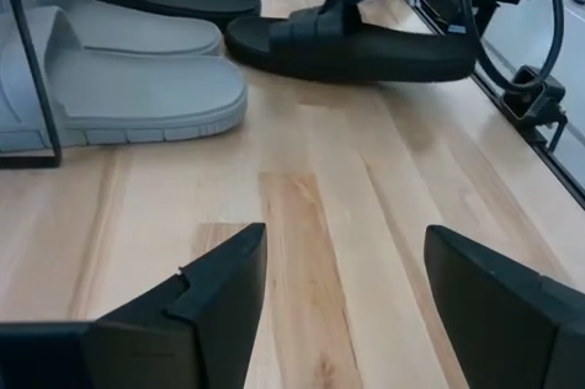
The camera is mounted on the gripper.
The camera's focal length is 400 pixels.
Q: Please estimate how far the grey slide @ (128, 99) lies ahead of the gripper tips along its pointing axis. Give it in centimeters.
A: Something like 18.9 centimeters.
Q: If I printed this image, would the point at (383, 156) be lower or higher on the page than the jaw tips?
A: The point at (383, 156) is higher in the image.
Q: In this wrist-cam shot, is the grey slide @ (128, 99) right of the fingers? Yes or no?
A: no
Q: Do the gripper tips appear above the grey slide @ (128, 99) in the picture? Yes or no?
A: No.
